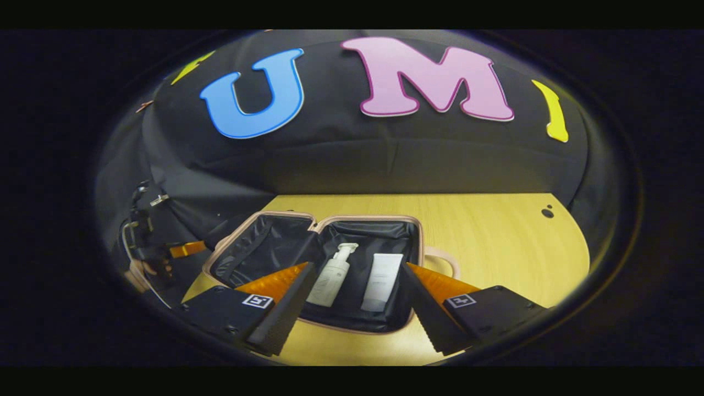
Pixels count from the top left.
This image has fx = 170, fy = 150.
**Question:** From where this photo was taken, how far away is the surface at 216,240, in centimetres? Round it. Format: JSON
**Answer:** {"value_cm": 40}

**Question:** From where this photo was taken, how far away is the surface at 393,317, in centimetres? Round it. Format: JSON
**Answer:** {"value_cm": 22}

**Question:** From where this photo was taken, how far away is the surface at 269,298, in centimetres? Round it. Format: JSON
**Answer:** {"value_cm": 7}

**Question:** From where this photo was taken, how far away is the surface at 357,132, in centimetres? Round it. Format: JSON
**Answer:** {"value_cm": 34}

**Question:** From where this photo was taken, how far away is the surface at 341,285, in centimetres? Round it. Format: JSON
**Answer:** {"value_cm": 31}

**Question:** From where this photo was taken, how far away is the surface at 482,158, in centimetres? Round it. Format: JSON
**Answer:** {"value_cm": 31}

